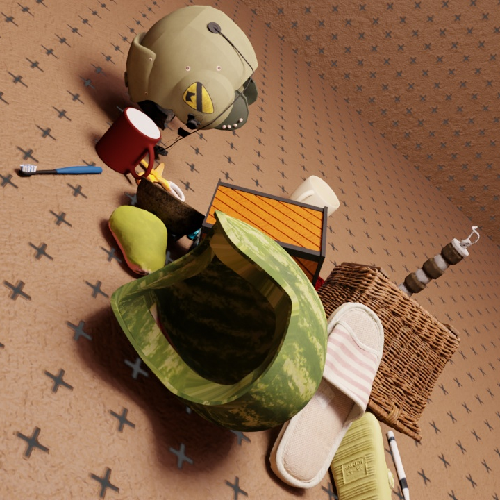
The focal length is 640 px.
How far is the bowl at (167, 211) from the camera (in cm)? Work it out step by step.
Endpoints: (137, 185), (200, 227)
Physical size ~ 11.8 cm
Apparent size = sqrt((200 - 137)**2 + (227 - 185)**2) = 76 px
Depth = focal length * physical size / apparent size = 640 * 11.8 / 76 = 99.4 cm
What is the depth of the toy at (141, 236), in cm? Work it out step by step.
Endpoints: (138, 207), (138, 274)
Physical size ~ 9.5 cm
Apparent size = 274 - 207 = 67 px
Depth = focal length * physical size / apparent size = 640 * 9.5 / 67 = 90.7 cm
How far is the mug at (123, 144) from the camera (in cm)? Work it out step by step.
Endpoints: (152, 120), (112, 169)
Physical size ~ 10.4 cm
Apparent size = sqrt((152 - 112)**2 + (169 - 120)**2) = 63 px
Depth = focal length * physical size / apparent size = 640 * 10.4 / 63 = 105.7 cm
